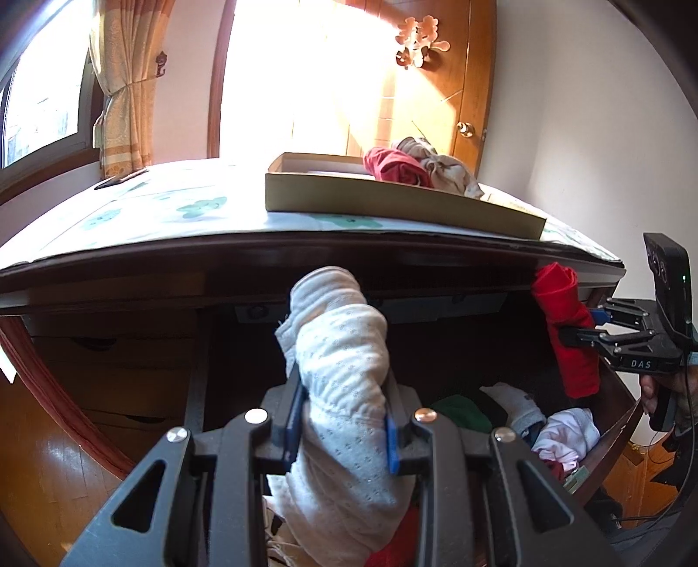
How far is the rolled white dotted cotton garment at (345, 362) from where the picture was taken?
87 mm
Is the gap between the camera and the spot at (381, 276) smaller than 470 mm?
yes
How much further from the camera does the spot at (307, 312) appear to be than the spot at (141, 468)?
62 mm
